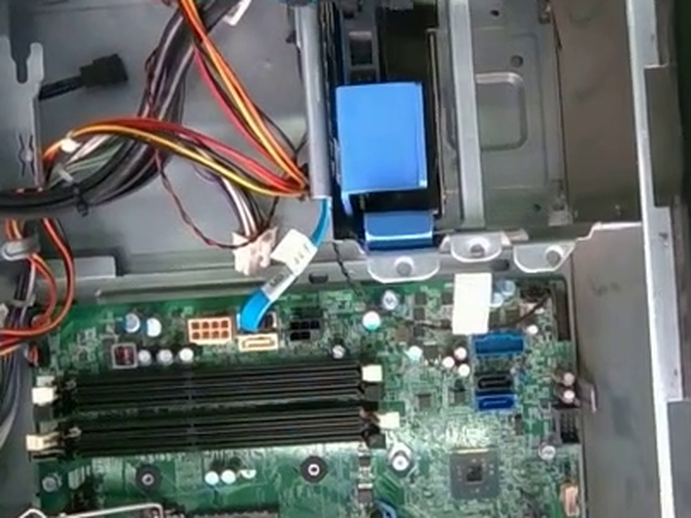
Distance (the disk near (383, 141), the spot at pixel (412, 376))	16.4 cm
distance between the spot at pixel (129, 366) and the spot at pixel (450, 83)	20.4 cm
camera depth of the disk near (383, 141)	16.3 cm
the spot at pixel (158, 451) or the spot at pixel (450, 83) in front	the spot at pixel (450, 83)
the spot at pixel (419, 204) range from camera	16.4 cm
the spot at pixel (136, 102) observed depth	32.4 cm
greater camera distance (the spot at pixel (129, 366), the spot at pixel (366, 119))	the spot at pixel (129, 366)
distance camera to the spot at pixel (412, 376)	30.4 cm
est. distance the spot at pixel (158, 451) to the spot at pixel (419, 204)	20.2 cm
